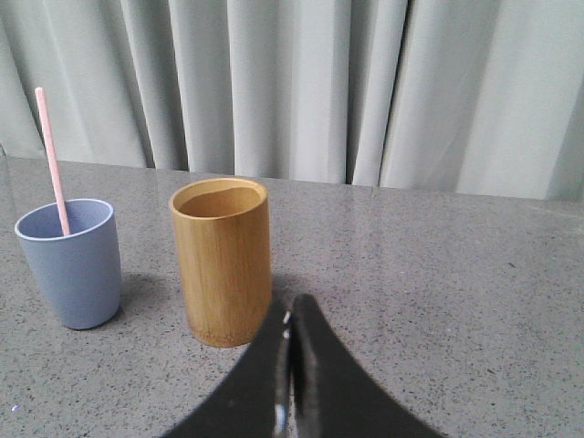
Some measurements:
how big is the bamboo holder @ (234, 269) lengthwise
(A) 14.6 cm
(B) 31.6 cm
=> (A)
Tell me how wide the bamboo holder @ (234, 269) is.
(A) 27.6 cm
(B) 14.4 cm
(C) 7.6 cm
(D) 52.8 cm
=> (C)
What's the distance between the blue cup @ (76, 269) and the bamboo holder @ (234, 269)?
(A) 13.5 cm
(B) 25.1 cm
(C) 46.7 cm
=> (A)
Please tell me the depth of the bamboo holder @ (234, 269) as seen from the camera.
(A) 35.7 cm
(B) 51.6 cm
=> (A)
